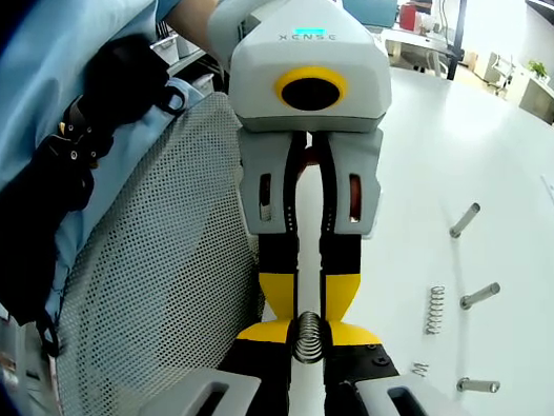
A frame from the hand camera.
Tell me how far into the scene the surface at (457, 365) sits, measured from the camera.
12.8 centimetres.
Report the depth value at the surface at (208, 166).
23.5 centimetres.
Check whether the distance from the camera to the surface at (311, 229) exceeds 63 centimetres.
No.
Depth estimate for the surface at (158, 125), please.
17.5 centimetres.
